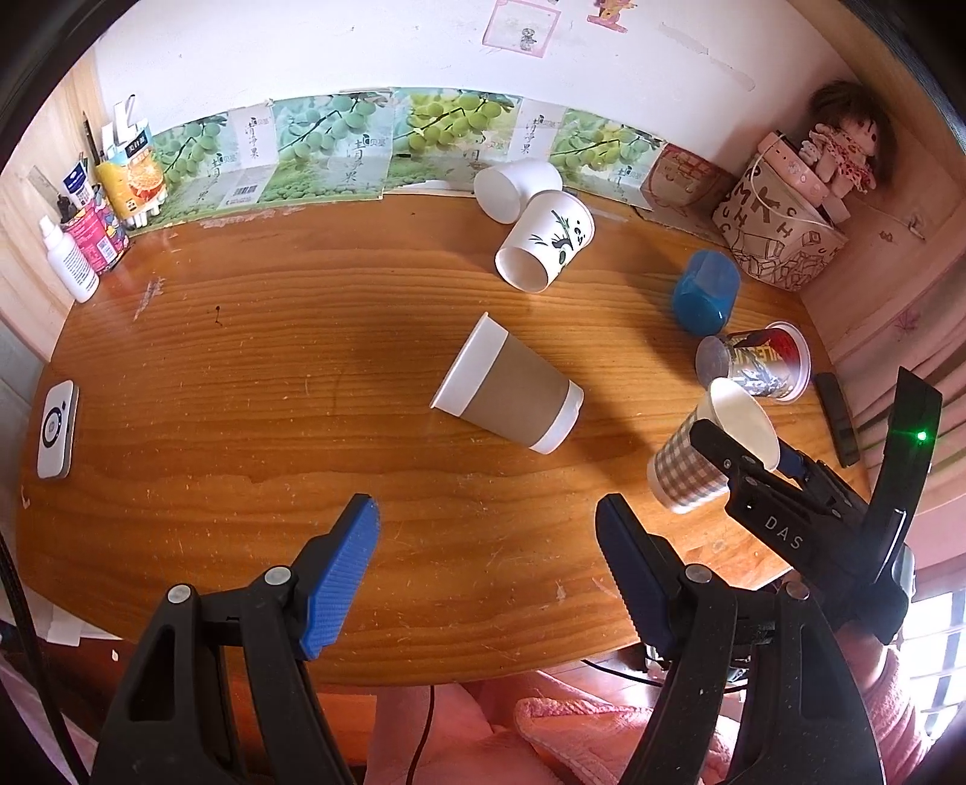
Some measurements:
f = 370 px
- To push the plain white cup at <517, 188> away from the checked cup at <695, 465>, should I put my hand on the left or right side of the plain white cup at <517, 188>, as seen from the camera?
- right
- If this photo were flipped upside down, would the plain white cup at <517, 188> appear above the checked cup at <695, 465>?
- no
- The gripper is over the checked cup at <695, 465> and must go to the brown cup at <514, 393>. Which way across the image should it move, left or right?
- left
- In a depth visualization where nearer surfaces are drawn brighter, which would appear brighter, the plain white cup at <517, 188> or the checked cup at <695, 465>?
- the checked cup
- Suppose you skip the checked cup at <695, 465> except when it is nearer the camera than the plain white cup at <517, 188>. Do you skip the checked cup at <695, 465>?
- no
